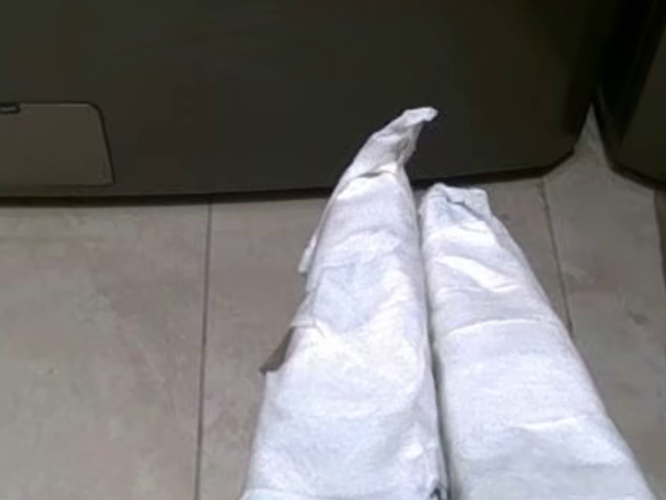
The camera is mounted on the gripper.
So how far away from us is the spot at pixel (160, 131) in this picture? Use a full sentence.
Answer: The spot at pixel (160, 131) is at a depth of 89.6 cm.
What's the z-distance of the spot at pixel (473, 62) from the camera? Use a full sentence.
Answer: From the look of it, the spot at pixel (473, 62) is 87.5 cm from the camera.
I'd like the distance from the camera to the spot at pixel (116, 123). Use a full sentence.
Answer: The scene depth at the spot at pixel (116, 123) is 88.4 cm.
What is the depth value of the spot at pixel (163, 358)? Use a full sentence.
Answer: Measured from the camera, the spot at pixel (163, 358) is 89.3 cm away.
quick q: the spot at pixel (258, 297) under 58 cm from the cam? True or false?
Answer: false
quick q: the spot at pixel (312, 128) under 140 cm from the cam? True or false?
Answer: true
